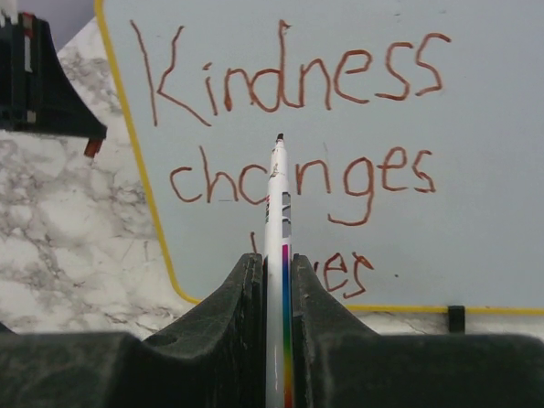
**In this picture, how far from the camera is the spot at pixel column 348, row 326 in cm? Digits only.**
8.0

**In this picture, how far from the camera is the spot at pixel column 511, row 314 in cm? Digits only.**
32.9

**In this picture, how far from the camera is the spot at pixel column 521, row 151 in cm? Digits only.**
25.8

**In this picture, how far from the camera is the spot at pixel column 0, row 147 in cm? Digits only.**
61.6

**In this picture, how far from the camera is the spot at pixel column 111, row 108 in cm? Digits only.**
60.0

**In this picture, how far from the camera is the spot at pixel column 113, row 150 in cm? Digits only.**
55.2

